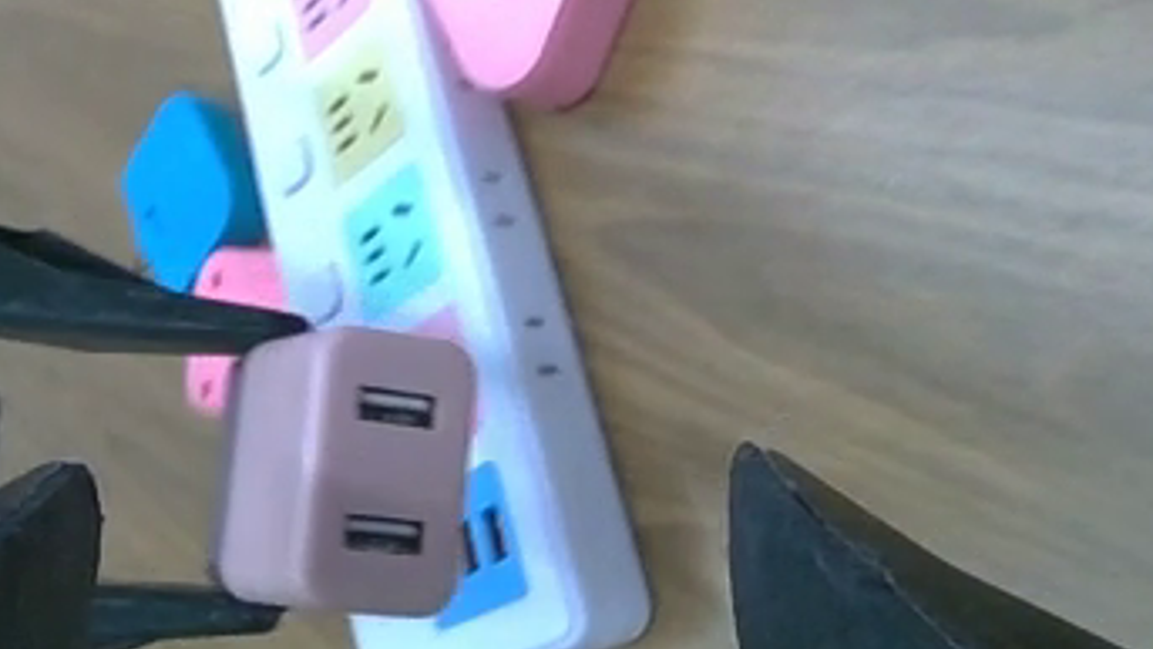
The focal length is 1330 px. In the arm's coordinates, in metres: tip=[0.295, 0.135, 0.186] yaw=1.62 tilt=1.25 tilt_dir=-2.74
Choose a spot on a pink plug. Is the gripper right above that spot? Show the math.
Pink plug: at (351, 418)
Going straight down, the gripper lands at: (1026, 526)
Gap right in the image ~ -0.030 m
Gap up in the image ~ 0.012 m
Image right, in the arm's axes = (cos(yaw), sin(yaw)) = (cos(1.62), sin(1.62)) = (-0.049, 0.999)
Image up, in the arm's axes = (-sin(yaw), cos(yaw)) = (-0.999, -0.049)
Move = gap right * image right + gap up * image up = -0.030 * (-0.049, 0.999) + 0.012 * (-0.999, -0.049) = (-0.011, -0.031) m
Target = tip + move = (0.295, 0.135) + (-0.011, -0.031) = (0.284, 0.104) m
Distance to move = sqrt((-0.011)**2 + (-0.031)**2) = 0.033 m
Lined up (within 0.02 m)? 0.033 >= 0.02, so no
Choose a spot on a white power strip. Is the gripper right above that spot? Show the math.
White power strip: at (401, 213)
Going straight down, the gripper lands at: (1026, 526)
Gap right in the image ~ -0.143 m
Gap up in the image ~ 0.088 m
Image right, in the arm's axes = (cos(yaw), sin(yaw)) = (cos(1.62), sin(1.62)) = (-0.049, 0.999)
Image up, in the arm's axes = (-sin(yaw), cos(yaw)) = (-0.999, -0.049)
Move = gap right * image right + gap up * image up = -0.143 * (-0.049, 0.999) + 0.088 * (-0.999, -0.049) = (-0.081, -0.147) m
Target = tip + move = (0.295, 0.135) + (-0.081, -0.147) = (0.214, -0.012) m
Distance to move = sqrt((-0.081)**2 + (-0.147)**2) = 0.168 m
Lined up (within 0.02 m)? 0.168 >= 0.02, so no
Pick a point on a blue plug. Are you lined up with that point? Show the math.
Blue plug: at (193, 200)
Going straight down, the gripper lands at: (1026, 526)
Gap right in the image ~ -0.263 m
Gap up in the image ~ 0.122 m
Image right, in the arm's axes = (cos(yaw), sin(yaw)) = (cos(1.62), sin(1.62)) = (-0.049, 0.999)
Image up, in the arm's axes = (-sin(yaw), cos(yaw)) = (-0.999, -0.049)
Move = gap right * image right + gap up * image up = -0.263 * (-0.049, 0.999) + 0.122 * (-0.999, -0.049) = (-0.109, -0.269) m
Target = tip + move = (0.295, 0.135) + (-0.109, -0.269) = (0.186, -0.134) m
Distance to move = sqrt((-0.109)**2 + (-0.269)**2) = 0.290 m
Lined up (within 0.02 m)? 0.290 >= 0.02, so no
